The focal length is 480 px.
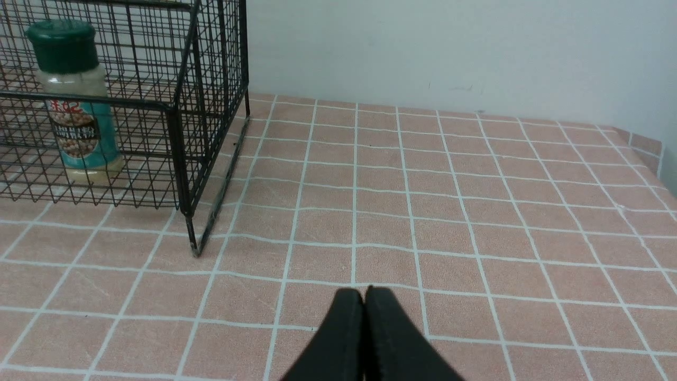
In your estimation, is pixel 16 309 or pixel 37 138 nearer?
pixel 16 309

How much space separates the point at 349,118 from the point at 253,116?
0.112 metres

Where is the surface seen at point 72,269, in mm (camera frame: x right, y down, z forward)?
(-194, 49, 340)

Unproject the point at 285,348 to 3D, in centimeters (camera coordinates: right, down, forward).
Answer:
(-4.0, 9.4, 30.3)

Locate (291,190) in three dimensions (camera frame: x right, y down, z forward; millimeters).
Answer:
(-53, -8, 442)

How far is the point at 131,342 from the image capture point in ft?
0.970

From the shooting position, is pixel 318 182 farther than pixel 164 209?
Yes

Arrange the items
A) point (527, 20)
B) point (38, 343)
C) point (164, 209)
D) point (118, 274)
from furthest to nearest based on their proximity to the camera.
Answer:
point (527, 20), point (164, 209), point (118, 274), point (38, 343)

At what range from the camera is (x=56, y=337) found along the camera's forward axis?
29.3cm

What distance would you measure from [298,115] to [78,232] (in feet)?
0.899

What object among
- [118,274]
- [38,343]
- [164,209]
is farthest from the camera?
[164,209]

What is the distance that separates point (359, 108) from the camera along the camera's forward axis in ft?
1.948

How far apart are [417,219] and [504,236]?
0.076 m

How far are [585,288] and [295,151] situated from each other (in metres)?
0.294

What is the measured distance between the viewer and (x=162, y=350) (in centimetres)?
29.3

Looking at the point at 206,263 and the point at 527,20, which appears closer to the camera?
the point at 206,263

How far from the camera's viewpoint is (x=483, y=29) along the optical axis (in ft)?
1.786

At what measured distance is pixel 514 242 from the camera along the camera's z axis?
16.13 inches

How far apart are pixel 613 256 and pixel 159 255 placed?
36.7 cm

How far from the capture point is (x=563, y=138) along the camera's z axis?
577mm

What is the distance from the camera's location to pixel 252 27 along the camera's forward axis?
0.551 metres

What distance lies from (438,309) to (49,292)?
26.3 centimetres

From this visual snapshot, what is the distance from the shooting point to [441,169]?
49.7 centimetres
